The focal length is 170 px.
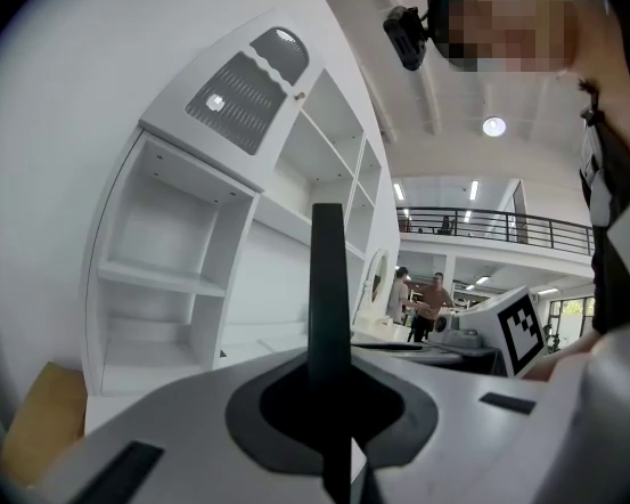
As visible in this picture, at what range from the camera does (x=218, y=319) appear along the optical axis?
0.350m

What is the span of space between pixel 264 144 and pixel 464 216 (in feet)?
16.822

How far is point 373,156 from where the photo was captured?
923 mm

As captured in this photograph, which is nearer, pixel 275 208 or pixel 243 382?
pixel 243 382

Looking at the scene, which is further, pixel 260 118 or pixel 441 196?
pixel 441 196

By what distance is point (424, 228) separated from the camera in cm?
454.3

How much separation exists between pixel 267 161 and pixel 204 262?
0.360 metres

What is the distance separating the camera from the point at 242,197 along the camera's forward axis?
40.8 cm

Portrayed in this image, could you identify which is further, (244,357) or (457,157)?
(457,157)

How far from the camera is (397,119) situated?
12.776ft

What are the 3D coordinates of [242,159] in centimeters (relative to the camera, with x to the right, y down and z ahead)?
(-15.8, -20.2, 33.6)

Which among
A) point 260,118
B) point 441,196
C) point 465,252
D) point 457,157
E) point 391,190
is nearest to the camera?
point 260,118

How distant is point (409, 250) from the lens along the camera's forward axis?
396.5 centimetres

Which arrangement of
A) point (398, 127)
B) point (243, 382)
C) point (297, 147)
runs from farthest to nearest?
point (398, 127) > point (297, 147) > point (243, 382)

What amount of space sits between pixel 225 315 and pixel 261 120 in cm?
47.0

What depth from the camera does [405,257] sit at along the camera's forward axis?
5.003 m

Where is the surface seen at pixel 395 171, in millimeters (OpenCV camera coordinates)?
(2419, -2464, 4678)

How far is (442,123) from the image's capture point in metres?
3.396

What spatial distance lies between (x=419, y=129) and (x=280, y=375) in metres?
6.046

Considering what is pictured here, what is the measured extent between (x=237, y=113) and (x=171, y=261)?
44.9 cm

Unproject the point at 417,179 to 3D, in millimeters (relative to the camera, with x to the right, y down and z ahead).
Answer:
(3234, -2352, 4789)

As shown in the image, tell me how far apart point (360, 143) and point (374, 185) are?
11.10 inches

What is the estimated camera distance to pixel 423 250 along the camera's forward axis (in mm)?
3750
